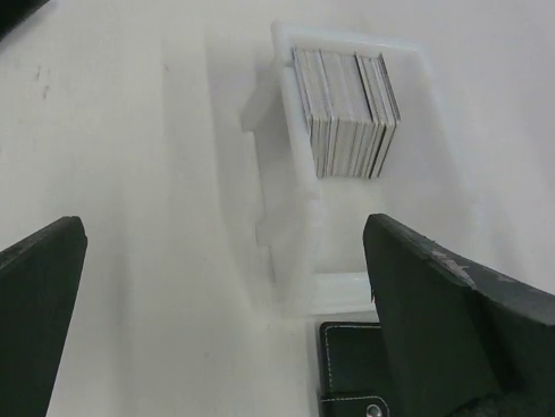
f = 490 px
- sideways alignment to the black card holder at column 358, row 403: 7.7 centimetres right
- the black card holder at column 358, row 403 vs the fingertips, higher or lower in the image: lower
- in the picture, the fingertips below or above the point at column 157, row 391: above
